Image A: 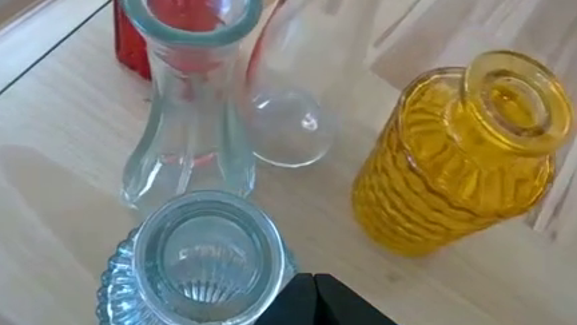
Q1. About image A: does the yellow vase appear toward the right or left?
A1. Right

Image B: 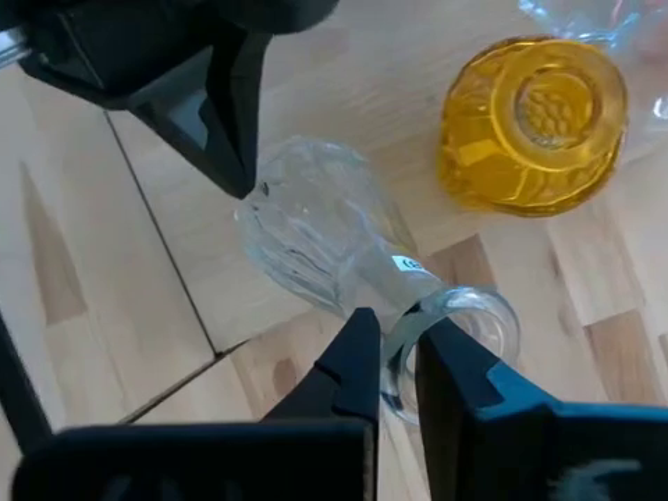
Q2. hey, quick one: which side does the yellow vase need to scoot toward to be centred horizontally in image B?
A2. Left

